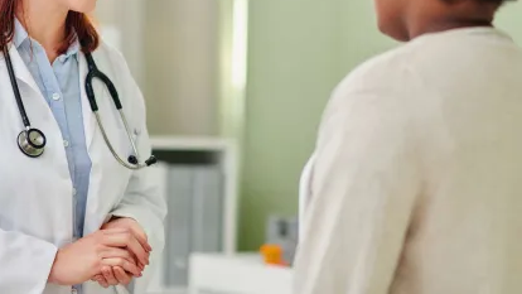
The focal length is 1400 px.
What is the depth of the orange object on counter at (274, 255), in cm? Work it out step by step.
Endpoints: (260, 246), (286, 264)
Physical size ≈ 8.0 cm
Size in the image = √((286 − 260)² + (264 − 246)²) = 32 px
Depth = focal length × physical size / size in the image = 1400 × 8.0 / 32 = 350.0 cm
